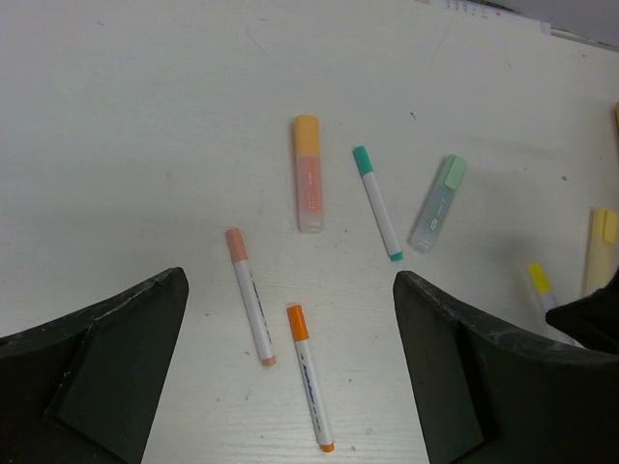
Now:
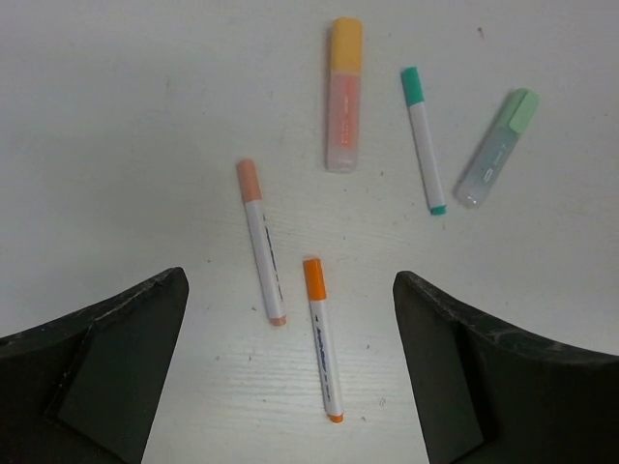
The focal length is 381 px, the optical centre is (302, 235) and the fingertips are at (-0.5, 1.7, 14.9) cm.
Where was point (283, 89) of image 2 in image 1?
[259, 172]
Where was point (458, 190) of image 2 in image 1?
[412, 239]
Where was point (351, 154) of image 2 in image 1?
[318, 217]
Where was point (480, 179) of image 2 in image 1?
[427, 228]
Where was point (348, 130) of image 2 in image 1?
[314, 199]
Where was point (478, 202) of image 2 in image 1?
[429, 247]
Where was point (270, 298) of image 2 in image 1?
[260, 341]
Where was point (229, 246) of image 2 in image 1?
[223, 300]
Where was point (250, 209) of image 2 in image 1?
[239, 267]
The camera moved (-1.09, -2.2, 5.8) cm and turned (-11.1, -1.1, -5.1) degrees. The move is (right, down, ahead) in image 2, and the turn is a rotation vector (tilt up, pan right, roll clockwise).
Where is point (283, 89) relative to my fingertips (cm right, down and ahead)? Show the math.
Same point in image 1: (259, 172)
Lens distortion: small
With the camera's turn undone = (259, 172) rotated by (11.1, 1.1, 5.1) degrees = (274, 89)
Disparity in x = 274 − 283 = -9 px, too small to triangulate
Depth by eye ≈ 29.1 cm
Right of the camera = (x − centre x) × depth / focal length = (283 − 302) × 29.1 / 381 = -1.5 cm
Down from the camera = (y − centre y) × depth / focal length = (89 − 235) × 29.1 / 381 = -11.2 cm
Offset = (right, down, depth) − fingertips = (-1.5, -11.2, 29.1) − (-0.5, 1.7, 14.9) = (-1.0, -12.9, 14.2) cm
Between the fingers? no
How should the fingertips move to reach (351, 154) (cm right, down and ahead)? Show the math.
Same point in image 1: (318, 217)
Lens distortion: small
With the camera's turn undone = (318, 217) rotated by (11.1, 1.1, 5.1) degrees = (331, 143)
Disparity in x = 331 − 351 = -20 px
Pixels from centre = 331 − 302 = 29 px
Depth = (focal length × move right − pixels from centre × move ahead) / disparity = (381 × (-1.09) − 29 × 5.8) / (-20) = (-415.29 − 168.2) / (-20) = -583.49 / (-20) = 29.2 cm
Right of the camera = (x − centre x) × depth / focal length = (351 − 302) × 29.2 / 381 = 3.8 cm
Down from the camera = (y − centre y) × depth / focal length = (154 − 235) × 29.2 / 381 = -6.2 cm
Offset = (right, down, depth) − fingertips = (3.8, -6.2, 29.2) − (-0.5, 1.7, 14.9) = (4.3, -7.9, 14.3) cm
Between the fingers? no
